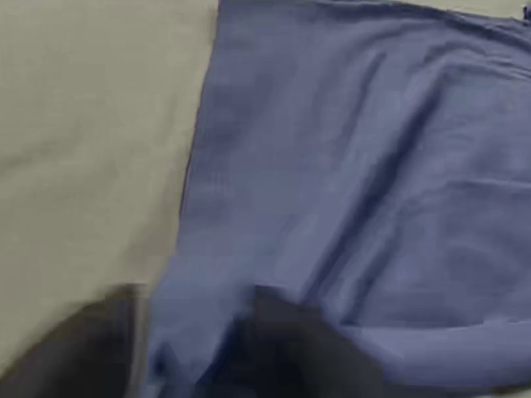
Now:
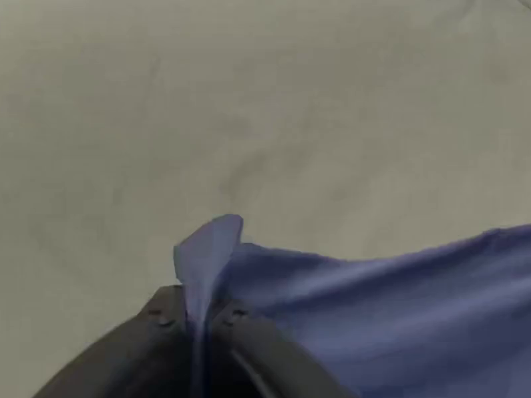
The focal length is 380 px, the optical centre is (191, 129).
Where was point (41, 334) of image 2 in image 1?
[188, 48]
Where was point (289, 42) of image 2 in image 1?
out of view
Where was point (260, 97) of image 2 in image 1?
out of view
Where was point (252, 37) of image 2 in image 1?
out of view
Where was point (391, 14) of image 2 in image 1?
out of view
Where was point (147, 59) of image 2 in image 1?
out of view
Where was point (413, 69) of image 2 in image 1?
out of view
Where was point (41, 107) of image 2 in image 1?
out of view
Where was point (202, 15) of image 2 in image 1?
out of view
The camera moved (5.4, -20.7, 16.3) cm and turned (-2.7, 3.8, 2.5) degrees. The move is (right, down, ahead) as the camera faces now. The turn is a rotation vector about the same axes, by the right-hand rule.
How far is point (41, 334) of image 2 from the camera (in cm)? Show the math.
Match in image 1: (188, 48)
Lens distortion: too large to triangulate
Depth ≈ 18.4 cm
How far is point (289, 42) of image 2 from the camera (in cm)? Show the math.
Match in image 1: out of view, so can't triangulate
Depth ≈ 41.8 cm
